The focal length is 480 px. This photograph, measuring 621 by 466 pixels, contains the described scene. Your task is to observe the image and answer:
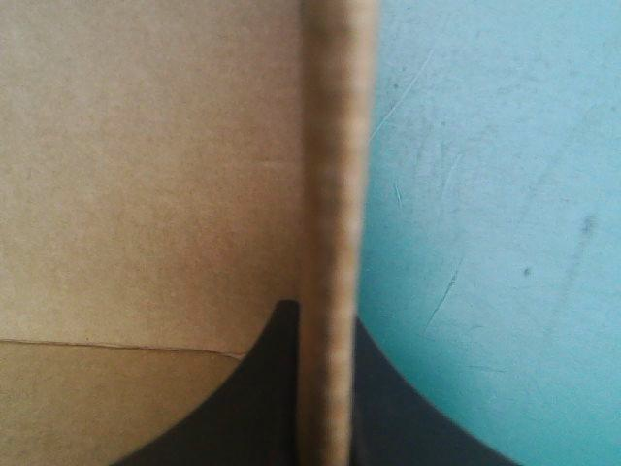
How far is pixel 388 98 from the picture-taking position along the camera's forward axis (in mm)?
252

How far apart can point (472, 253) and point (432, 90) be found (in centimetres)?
8.7

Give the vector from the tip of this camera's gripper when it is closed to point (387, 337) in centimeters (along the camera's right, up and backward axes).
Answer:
(4.0, -3.6, -13.4)

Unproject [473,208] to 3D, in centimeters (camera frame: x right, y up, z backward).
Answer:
(8.5, 0.1, -25.0)

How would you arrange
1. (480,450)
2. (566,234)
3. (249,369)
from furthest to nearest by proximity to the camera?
1. (566,234)
2. (249,369)
3. (480,450)

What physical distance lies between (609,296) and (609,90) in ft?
0.338

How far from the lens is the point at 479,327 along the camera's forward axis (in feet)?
0.823

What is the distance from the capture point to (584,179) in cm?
24.4

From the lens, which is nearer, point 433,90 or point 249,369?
point 249,369

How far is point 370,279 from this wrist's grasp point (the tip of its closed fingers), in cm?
13.8

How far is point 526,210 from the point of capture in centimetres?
24.7

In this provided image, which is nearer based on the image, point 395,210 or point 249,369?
point 249,369

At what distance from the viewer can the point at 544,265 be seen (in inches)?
9.71

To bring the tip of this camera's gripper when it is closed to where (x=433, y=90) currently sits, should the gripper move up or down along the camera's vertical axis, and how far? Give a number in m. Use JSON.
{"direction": "up", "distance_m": 0.094}

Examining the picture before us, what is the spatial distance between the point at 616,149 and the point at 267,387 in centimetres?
23.5

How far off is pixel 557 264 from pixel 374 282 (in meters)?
0.093

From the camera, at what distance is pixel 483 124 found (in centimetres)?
24.8

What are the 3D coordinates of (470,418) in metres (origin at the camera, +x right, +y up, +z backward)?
(0.084, -0.109, -0.253)

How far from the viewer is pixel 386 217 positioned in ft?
0.835

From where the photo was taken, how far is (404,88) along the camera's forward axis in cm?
25.1

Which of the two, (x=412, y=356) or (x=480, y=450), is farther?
(x=412, y=356)

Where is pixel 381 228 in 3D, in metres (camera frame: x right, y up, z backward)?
(0.039, -0.010, -0.255)

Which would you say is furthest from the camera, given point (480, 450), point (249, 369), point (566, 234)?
point (566, 234)

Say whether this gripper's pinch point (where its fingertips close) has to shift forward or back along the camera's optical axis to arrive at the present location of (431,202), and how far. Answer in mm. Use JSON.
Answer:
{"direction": "forward", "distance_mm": 129}

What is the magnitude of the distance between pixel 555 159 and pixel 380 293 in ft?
0.367

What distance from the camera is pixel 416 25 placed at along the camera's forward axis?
0.819ft
